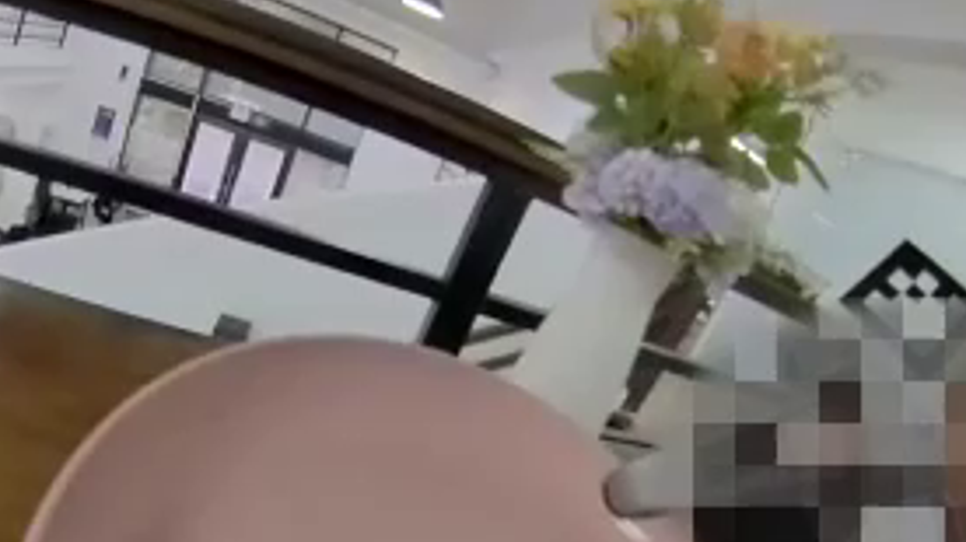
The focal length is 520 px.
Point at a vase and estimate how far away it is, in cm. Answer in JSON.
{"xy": [575, 361], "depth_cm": 40.4}
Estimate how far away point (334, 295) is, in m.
2.232
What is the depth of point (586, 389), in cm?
40.7
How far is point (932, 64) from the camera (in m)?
1.675
